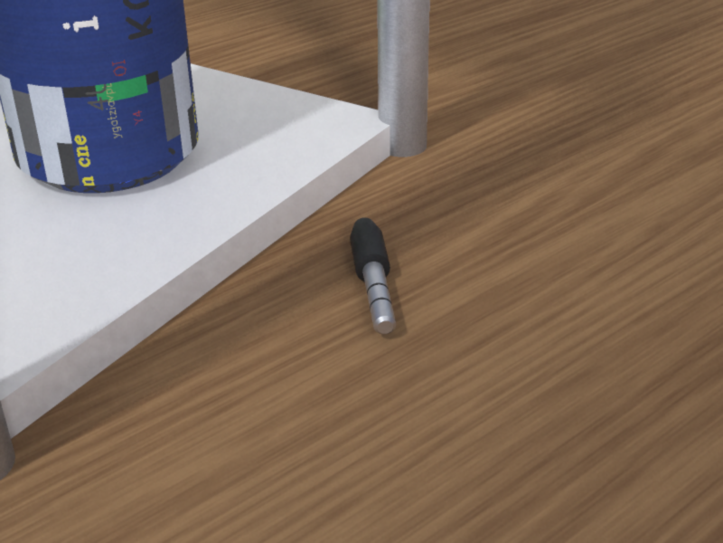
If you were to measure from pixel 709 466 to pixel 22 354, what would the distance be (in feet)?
0.570

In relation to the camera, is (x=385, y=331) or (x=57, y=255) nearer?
(x=385, y=331)

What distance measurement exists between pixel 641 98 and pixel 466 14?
12.4 centimetres

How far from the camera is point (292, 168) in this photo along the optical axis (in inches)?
13.68

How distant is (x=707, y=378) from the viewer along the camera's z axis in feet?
0.884

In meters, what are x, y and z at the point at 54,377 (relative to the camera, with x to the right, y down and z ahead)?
(-0.079, 0.027, 0.262)

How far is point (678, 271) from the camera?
31.3 centimetres

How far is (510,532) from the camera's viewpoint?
0.741 ft

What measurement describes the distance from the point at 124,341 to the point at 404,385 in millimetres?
79

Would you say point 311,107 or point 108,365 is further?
point 311,107

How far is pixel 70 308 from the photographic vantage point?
0.280 m

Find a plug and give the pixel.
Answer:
[373, 271]

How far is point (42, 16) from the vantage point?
0.297 m

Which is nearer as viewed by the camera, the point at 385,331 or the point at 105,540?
the point at 105,540

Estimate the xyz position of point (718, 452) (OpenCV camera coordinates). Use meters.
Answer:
(0.086, 0.044, 0.246)

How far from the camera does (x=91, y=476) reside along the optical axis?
24.3 centimetres

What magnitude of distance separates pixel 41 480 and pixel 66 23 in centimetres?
13.5

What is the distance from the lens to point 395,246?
0.328m
